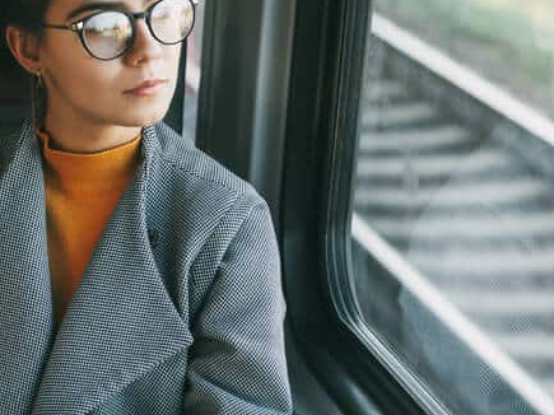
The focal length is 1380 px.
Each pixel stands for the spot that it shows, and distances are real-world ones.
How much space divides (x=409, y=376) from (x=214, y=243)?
1.22ft

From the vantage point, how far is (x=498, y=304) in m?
2.02

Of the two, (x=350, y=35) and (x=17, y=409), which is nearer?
(x=17, y=409)

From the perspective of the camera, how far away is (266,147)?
233 cm

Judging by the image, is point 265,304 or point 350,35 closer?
point 265,304

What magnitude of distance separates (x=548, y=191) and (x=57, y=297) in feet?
2.28

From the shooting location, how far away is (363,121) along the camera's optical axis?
2.23 meters

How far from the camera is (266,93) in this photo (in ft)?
7.56

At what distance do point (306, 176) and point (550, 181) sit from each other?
525 millimetres

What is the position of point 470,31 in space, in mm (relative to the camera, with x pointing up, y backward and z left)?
(265, -2130, -291)

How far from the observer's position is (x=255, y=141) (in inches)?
91.4

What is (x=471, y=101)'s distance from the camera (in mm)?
2144

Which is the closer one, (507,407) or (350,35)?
(507,407)

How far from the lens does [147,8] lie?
1850 millimetres

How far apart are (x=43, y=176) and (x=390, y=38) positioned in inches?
23.7

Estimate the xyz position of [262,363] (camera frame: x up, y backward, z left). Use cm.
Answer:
(-21, -183, 2)

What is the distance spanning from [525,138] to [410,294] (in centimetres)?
35

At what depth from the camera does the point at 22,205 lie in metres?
1.91

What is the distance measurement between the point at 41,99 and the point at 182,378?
0.50 metres

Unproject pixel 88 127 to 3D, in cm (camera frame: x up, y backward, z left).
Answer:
(11, -196, 27)

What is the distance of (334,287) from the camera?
7.48ft
